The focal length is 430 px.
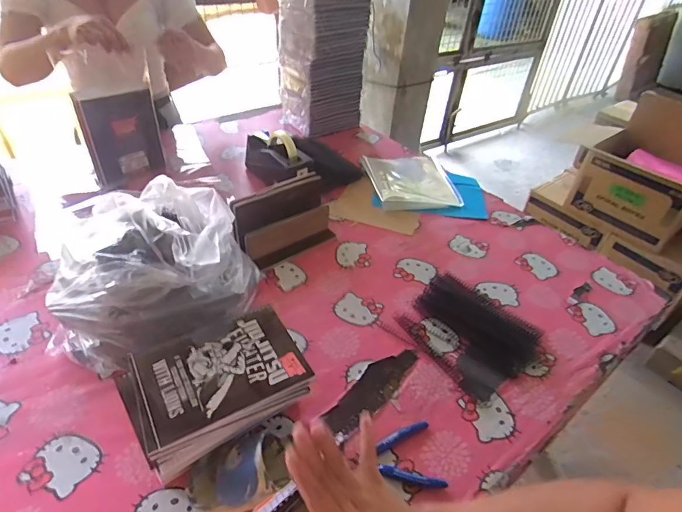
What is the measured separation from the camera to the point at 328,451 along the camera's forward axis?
1.279 feet

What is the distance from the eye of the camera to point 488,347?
0.717m

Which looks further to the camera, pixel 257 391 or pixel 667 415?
pixel 667 415

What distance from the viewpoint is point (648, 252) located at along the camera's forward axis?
169.6 centimetres

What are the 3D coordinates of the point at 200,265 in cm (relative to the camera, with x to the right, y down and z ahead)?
(-19.4, 1.3, 59.1)

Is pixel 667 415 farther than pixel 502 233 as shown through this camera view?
Yes

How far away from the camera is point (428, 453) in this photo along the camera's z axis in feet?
1.901

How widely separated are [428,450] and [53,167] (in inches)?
66.85

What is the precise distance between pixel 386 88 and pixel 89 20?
5.374 feet

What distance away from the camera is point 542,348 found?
2.350 feet

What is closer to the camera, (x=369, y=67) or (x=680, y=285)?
(x=680, y=285)

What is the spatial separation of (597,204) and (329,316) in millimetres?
1620

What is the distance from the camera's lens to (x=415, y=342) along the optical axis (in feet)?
2.365

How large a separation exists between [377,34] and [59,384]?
208.9 cm

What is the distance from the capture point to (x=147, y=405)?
516mm

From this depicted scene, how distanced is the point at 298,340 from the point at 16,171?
1.480 m

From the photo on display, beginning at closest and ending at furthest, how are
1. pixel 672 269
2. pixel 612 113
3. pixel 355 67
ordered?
pixel 355 67 → pixel 672 269 → pixel 612 113

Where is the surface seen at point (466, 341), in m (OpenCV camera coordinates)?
(0.212, 0.145, 0.727)

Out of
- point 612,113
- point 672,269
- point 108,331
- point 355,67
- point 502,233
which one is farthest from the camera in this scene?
point 612,113

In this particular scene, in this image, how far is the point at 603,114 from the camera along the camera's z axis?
2164 millimetres

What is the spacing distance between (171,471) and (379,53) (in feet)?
6.914

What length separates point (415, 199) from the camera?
106.1 centimetres

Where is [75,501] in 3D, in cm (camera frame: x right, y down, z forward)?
(-31.4, 29.0, 50.7)
